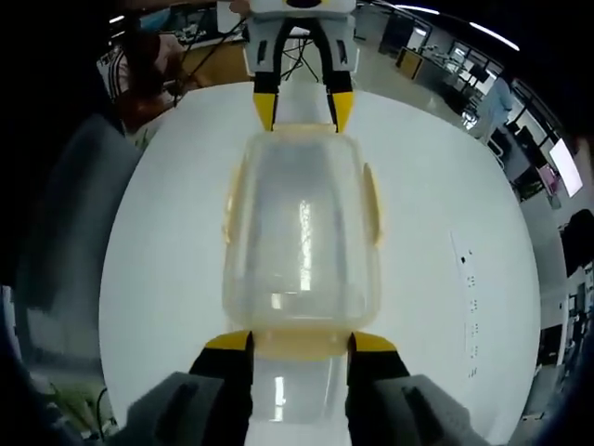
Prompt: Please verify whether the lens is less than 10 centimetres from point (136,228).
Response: No

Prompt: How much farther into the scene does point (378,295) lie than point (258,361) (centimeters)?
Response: 3.8 centimetres

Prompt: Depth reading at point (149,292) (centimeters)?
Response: 18.9 centimetres

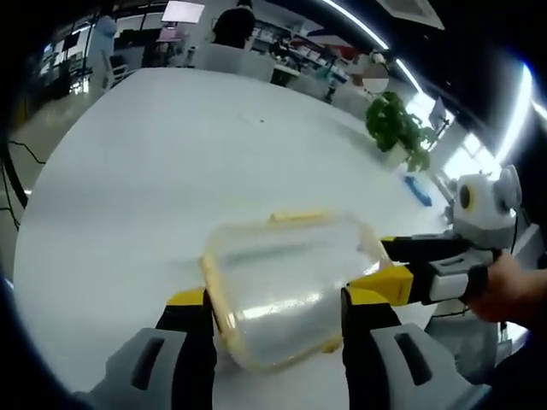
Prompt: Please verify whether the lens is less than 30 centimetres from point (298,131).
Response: No

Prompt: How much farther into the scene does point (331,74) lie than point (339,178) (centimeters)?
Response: 289.2 centimetres

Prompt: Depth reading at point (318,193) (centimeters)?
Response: 32.3 centimetres

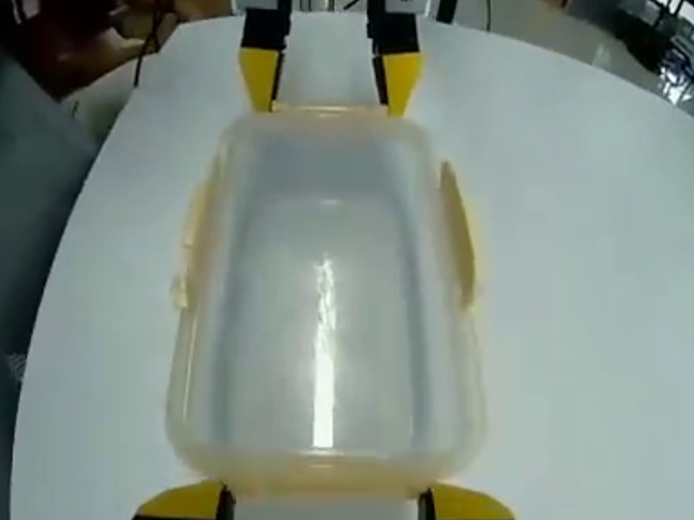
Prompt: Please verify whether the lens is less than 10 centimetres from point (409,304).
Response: No

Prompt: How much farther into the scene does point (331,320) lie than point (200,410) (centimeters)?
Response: 3.4 centimetres

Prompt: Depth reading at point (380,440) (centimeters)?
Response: 17.5 centimetres

